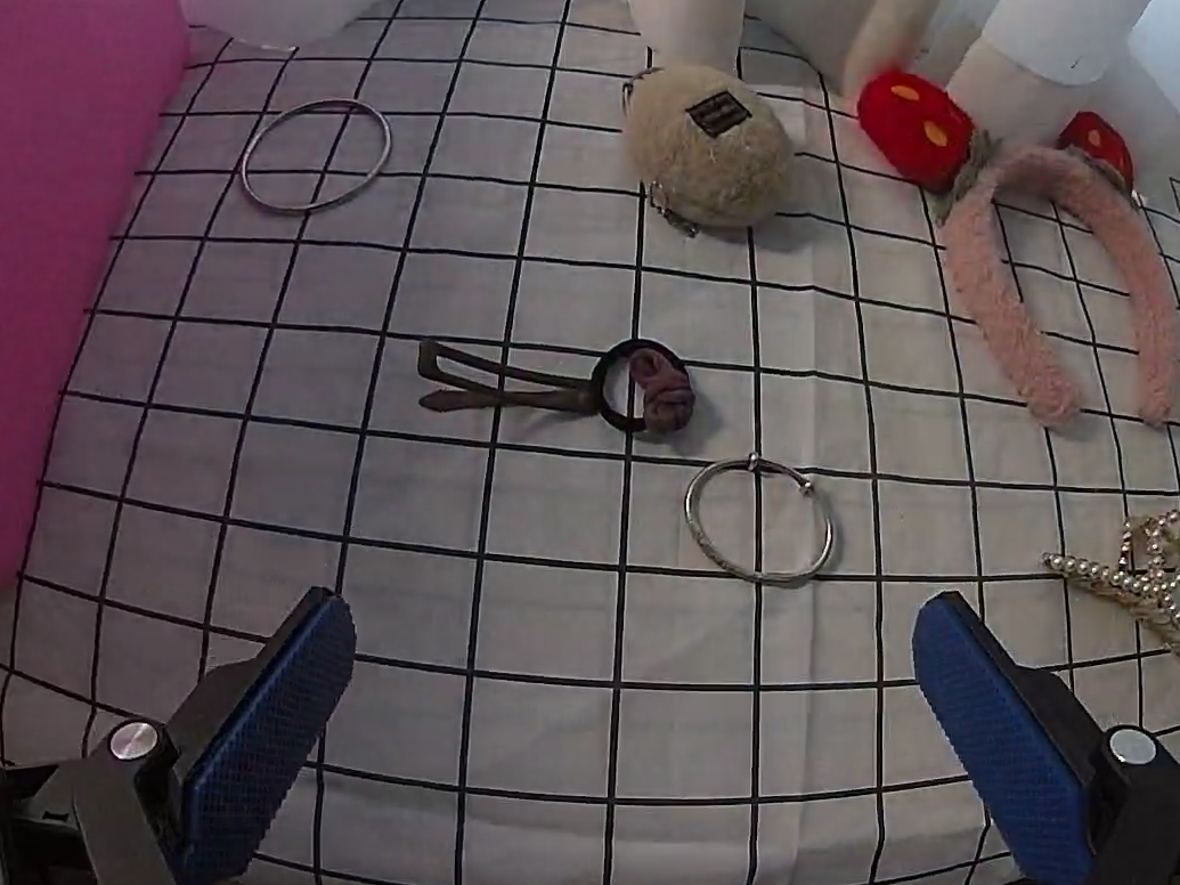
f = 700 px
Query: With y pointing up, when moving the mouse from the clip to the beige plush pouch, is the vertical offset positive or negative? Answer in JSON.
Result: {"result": "positive"}
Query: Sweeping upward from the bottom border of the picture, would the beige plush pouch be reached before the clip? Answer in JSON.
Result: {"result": "no"}
